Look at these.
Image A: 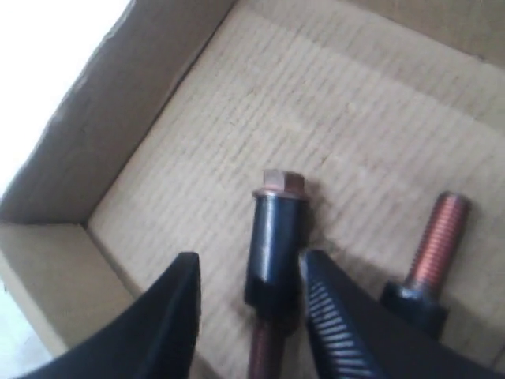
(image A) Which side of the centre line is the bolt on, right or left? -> right
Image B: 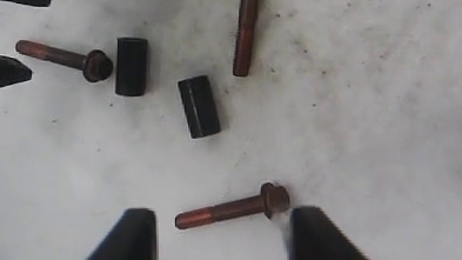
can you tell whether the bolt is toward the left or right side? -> left
